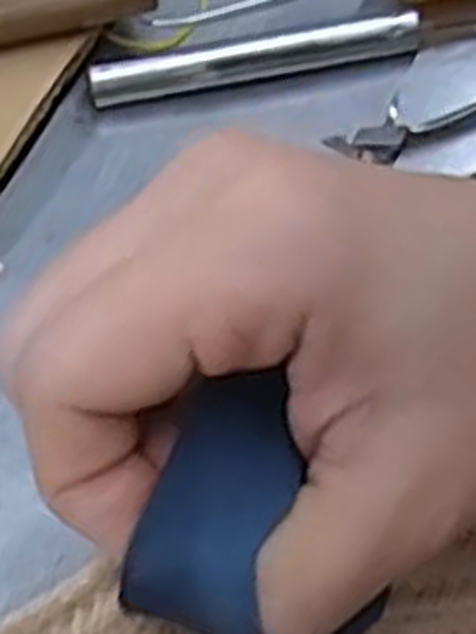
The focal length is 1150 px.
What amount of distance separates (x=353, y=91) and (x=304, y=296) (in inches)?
7.98

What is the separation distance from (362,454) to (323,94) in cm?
19.9

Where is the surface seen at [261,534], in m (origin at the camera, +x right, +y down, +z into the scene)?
(0.004, 0.033, 0.176)

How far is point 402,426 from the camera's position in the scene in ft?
0.570

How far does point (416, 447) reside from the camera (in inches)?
6.86

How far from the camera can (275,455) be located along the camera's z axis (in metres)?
0.188

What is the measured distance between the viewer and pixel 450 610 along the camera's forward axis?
0.217 meters

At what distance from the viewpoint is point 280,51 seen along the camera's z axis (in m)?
0.342

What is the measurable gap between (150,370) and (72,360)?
12 mm

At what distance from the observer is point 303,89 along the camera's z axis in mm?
352

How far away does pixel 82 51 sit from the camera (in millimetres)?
338

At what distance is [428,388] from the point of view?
0.173 m

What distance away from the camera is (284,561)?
0.568 ft

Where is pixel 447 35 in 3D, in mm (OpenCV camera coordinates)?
(66, -88, 358)

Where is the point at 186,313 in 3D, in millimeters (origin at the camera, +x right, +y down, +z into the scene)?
(-7, -1, 166)
